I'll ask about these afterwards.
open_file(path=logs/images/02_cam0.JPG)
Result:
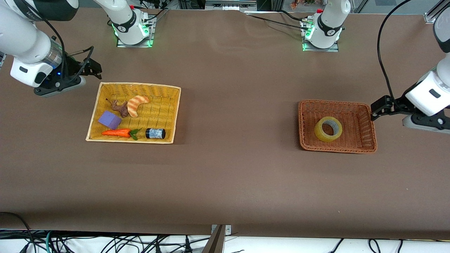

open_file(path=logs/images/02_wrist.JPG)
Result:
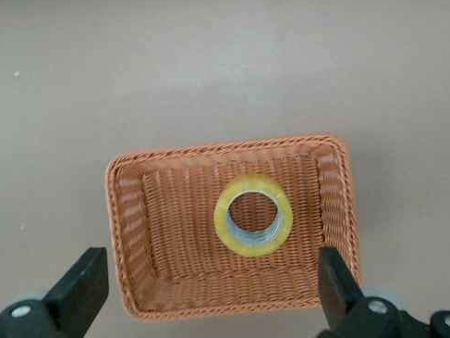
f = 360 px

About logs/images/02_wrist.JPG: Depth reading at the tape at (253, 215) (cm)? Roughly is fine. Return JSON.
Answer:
{"result_cm": 56}
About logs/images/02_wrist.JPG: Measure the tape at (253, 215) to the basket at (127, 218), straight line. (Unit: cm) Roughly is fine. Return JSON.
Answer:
{"result_cm": 19}
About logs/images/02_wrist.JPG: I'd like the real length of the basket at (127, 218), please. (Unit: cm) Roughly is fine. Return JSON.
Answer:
{"result_cm": 35}
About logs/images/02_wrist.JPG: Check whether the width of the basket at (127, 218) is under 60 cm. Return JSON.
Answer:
{"result": true}
